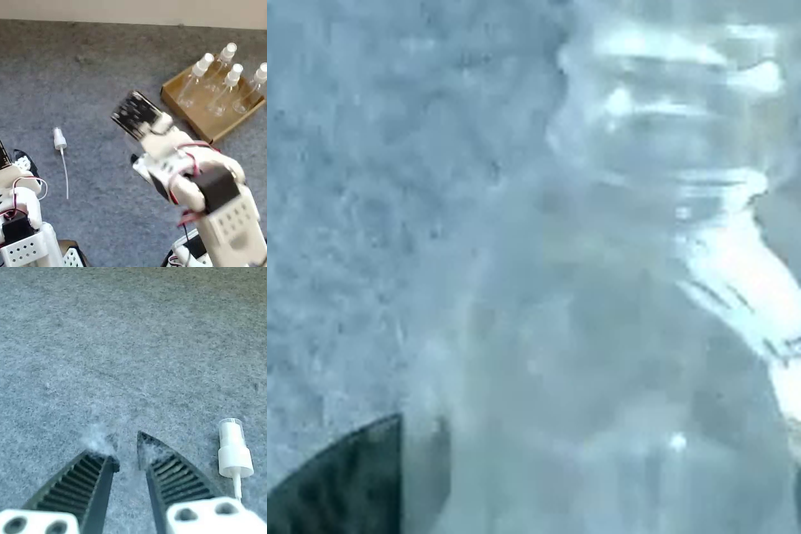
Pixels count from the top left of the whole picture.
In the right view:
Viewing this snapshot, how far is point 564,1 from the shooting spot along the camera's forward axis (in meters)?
0.299

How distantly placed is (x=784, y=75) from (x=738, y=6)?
0.022 metres

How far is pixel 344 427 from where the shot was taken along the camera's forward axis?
27.5 centimetres

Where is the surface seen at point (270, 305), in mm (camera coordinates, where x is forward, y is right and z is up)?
(277, -62, -9)

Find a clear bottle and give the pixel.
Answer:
(648, 381)

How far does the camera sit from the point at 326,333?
0.278 meters

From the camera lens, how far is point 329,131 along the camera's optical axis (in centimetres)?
28.6

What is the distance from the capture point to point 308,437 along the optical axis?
27.4cm

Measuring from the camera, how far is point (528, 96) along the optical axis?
0.294 metres

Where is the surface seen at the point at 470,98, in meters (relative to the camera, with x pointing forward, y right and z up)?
(0.292, -0.016, 0.043)

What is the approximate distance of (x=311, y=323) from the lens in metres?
0.278

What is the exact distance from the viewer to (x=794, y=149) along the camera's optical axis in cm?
30.3
